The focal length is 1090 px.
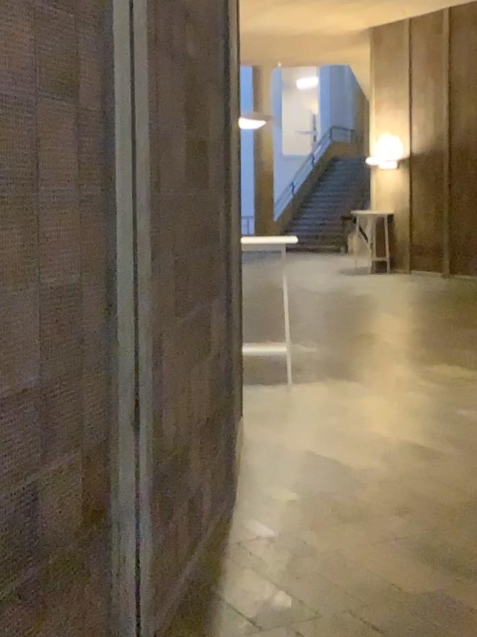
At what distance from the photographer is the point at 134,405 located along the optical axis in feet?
11.7

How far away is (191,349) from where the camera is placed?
4.67 m

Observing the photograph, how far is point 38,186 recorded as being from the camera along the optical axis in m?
2.89

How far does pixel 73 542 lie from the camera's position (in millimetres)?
3236

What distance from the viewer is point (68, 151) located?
3.08 meters

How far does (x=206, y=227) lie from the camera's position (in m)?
4.72

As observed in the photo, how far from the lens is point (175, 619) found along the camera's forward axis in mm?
4001

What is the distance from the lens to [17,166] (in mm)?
2766

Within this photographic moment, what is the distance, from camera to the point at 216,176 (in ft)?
15.6
